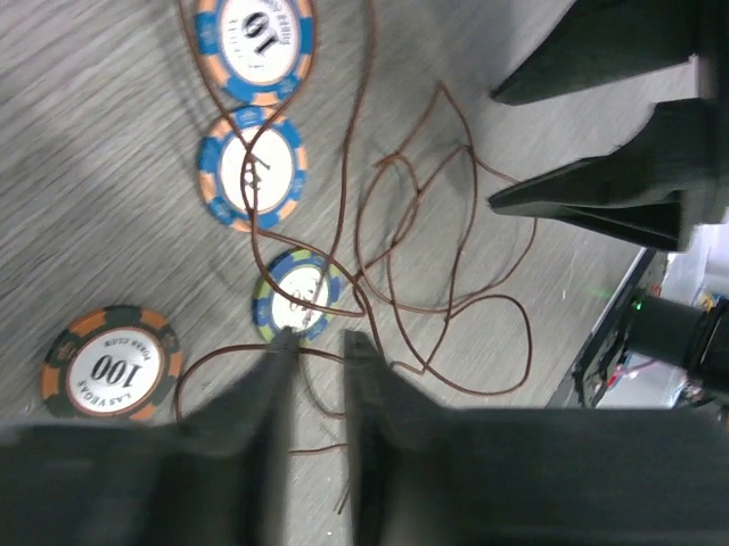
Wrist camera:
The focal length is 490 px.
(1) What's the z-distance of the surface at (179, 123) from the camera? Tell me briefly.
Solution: 0.136 m or so.
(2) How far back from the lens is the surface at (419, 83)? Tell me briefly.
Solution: Close to 0.204 m.
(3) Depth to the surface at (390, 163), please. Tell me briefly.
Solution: It's 0.204 m away.
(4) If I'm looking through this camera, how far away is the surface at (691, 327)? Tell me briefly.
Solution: 0.465 m, roughly.
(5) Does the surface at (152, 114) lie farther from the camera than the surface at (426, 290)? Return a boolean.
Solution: False
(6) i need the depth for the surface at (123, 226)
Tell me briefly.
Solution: The camera is 0.132 m from the surface at (123, 226).
